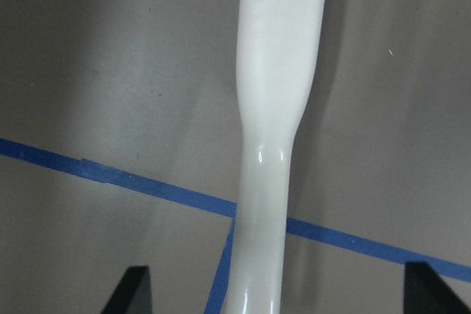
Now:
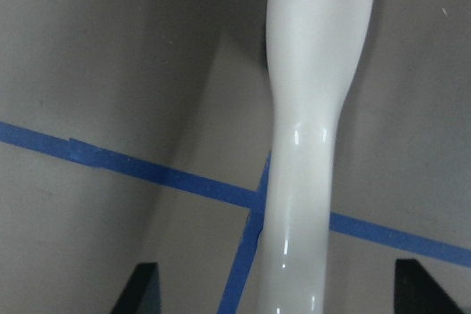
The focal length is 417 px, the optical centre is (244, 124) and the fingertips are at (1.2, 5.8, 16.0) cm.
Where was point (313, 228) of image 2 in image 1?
[271, 234]
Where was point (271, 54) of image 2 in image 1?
[239, 91]
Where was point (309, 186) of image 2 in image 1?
[268, 200]
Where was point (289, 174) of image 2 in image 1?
[253, 189]
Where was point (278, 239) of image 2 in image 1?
[243, 244]
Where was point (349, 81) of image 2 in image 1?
[300, 113]
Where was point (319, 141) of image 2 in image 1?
[277, 161]
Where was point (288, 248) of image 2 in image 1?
[251, 251]
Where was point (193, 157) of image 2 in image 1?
[184, 174]
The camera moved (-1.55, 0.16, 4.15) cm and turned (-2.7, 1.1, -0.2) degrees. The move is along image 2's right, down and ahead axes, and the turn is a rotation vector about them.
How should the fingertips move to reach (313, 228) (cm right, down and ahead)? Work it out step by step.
Same point in image 1: (271, 234)
Lens distortion: small
Corrected for the turn = (271, 234) rotated by (2.7, -1.1, 0.2) degrees = (262, 213)
Shift in x = 262 - 313 = -51 px
Pixels from centre = 262 - 244 = 18 px
Depth = (focal length * move right - pixels from centre * move ahead) / shift = (417 * (-1.55) - 18 * 4.15) / (-51) = (-646.35 - 74.7) / (-51) = -721.05 / (-51) = 14.1 cm
Right of the camera = (x - centre x) * depth / focal length = (313 - 244) * 14.1 / 417 = 2.3 cm
Down from the camera = (y - centre y) * depth / focal length = (228 - 124) * 14.1 / 417 = 3.5 cm
Offset = (right, down, depth) - fingertips = (2.3, 3.5, 14.1) - (1.2, 5.8, 16.0) = (1.1, -2.3, -1.9) cm
Between the fingers? no
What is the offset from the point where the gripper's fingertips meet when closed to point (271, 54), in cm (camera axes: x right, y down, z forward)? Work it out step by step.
Same point in image 1: (239, 91)
Lens distortion: small
Corrected for the turn = (239, 91) rotated by (2.7, -1.1, 0.2) degrees = (231, 71)
Shift in x = 231 - 271 = -40 px
Pixels from centre = 231 - 244 = -13 px
Depth = (focal length * move right - pixels from centre * move ahead) / shift = (417 * (-1.55) - (-13) * 4.15) / (-40) = (-646.35 - (-53.95)) / (-40) = -592.4 / (-40) = 14.8 cm
Right of the camera = (x - centre x) * depth / focal length = (271 - 244) * 14.8 / 417 = 1.0 cm
Down from the camera = (y - centre y) * depth / focal length = (54 - 124) * 14.8 / 417 = -2.5 cm
Offset = (right, down, depth) - fingertips = (1.0, -2.5, 14.8) - (1.2, 5.8, 16.0) = (-0.2, -8.3, -1.2) cm
Between the fingers? no
